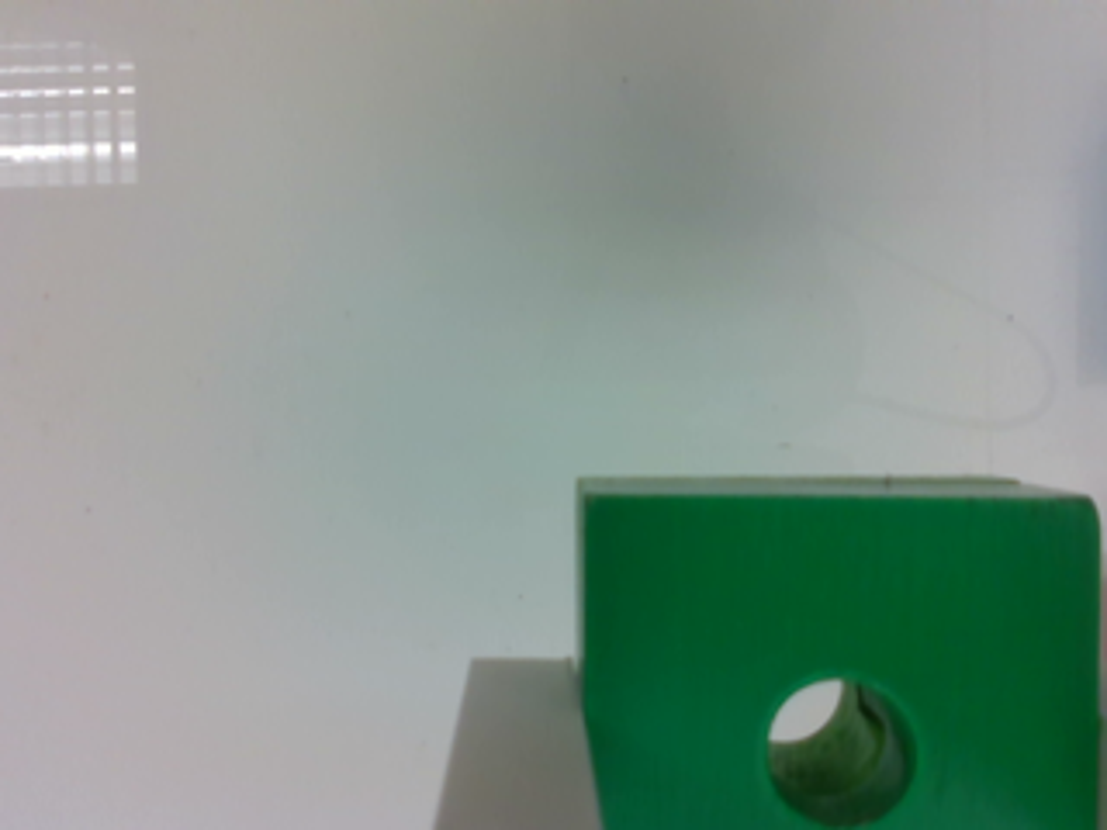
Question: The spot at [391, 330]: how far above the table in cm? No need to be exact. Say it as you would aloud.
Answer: zero centimetres

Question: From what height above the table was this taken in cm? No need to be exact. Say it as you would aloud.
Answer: twenty-five centimetres

